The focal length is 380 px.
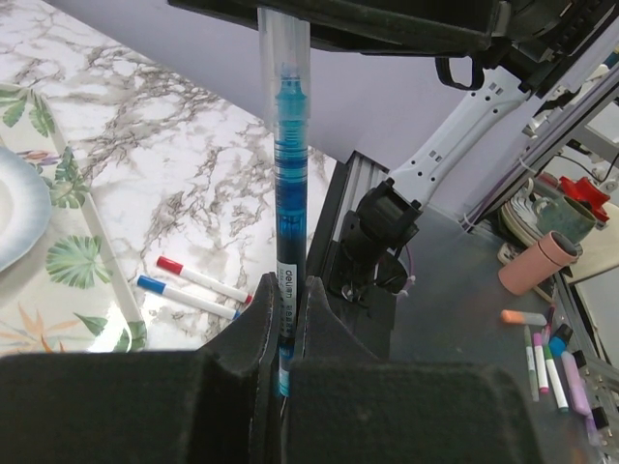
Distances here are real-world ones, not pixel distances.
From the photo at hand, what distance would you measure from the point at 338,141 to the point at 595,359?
0.657 metres

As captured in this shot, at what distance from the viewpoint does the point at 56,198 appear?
1.467 feet

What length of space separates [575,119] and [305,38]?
2.513 feet

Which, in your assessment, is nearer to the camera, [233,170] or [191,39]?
[233,170]

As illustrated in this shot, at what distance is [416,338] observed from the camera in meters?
0.564

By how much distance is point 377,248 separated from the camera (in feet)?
1.867

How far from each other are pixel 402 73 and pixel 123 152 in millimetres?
514

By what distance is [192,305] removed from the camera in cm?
44.1

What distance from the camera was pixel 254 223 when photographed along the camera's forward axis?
0.575m

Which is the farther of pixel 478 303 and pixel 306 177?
pixel 478 303

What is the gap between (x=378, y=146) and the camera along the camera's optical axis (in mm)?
821

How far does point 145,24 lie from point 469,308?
0.829 meters

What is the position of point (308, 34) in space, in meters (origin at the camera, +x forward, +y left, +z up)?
(0.094, 0.001, 0.050)

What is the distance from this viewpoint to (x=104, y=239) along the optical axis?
0.429 m

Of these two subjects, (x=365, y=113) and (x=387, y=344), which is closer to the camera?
(x=387, y=344)

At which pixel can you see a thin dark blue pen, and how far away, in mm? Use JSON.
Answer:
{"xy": [290, 193], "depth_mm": 108}

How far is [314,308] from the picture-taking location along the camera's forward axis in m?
0.105

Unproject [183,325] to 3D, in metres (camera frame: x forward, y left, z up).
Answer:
(0.422, 0.144, -0.099)
